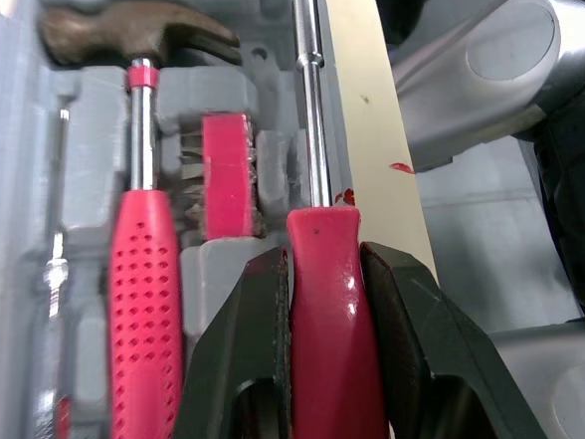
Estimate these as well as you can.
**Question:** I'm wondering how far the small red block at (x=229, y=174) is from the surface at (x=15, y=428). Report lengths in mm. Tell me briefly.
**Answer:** Just about 97 millimeters.

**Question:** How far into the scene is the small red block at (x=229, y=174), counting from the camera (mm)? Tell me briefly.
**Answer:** Approximately 133 millimeters.

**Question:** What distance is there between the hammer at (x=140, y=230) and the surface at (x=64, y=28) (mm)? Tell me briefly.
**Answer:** About 83 millimeters.

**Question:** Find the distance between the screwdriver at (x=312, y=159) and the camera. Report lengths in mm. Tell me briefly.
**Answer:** About 124 millimeters from the camera.

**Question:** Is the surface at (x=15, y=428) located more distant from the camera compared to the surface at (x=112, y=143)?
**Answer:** no

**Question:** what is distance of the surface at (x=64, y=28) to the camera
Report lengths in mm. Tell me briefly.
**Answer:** Around 141 millimeters.

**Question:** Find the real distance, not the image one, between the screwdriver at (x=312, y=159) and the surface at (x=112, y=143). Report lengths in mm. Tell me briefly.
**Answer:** Close to 69 millimeters.

